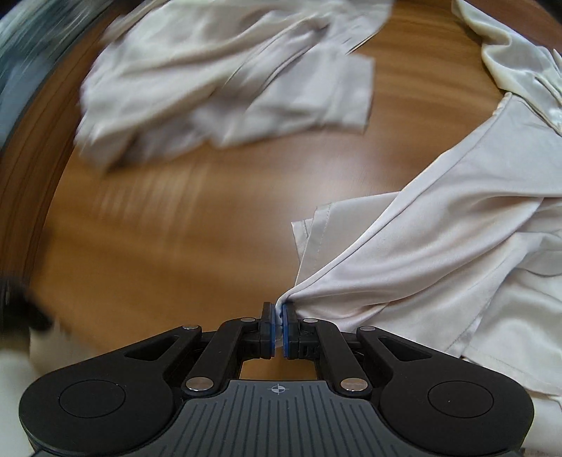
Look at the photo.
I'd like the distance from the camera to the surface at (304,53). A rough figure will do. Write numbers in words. Twenty-five centimetres.
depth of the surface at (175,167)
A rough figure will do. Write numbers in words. Twenty-seven centimetres.
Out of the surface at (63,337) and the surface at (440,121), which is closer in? The surface at (440,121).
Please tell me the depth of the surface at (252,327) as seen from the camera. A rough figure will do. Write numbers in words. Ten centimetres.
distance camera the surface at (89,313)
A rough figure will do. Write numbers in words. Twenty-five centimetres.
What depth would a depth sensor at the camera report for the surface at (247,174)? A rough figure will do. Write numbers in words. Twenty-four centimetres.
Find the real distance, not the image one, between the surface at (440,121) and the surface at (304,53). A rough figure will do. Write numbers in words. Seventeen centimetres.
